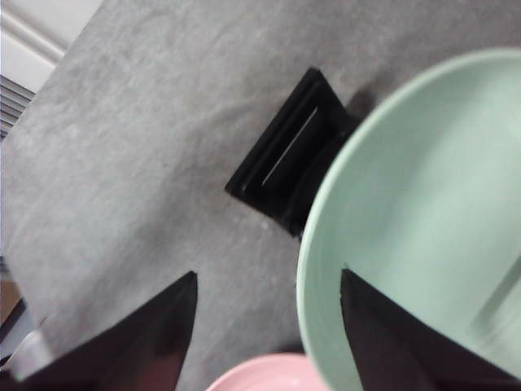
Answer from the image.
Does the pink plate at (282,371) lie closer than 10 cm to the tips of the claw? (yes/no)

no

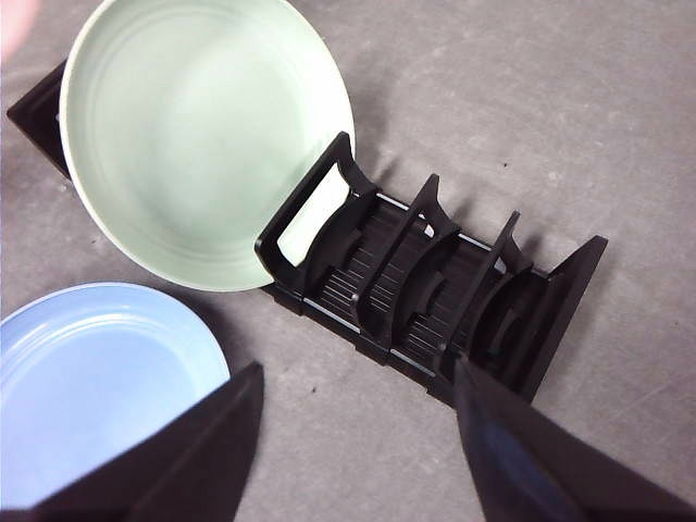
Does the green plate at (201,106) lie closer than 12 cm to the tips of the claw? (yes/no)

no

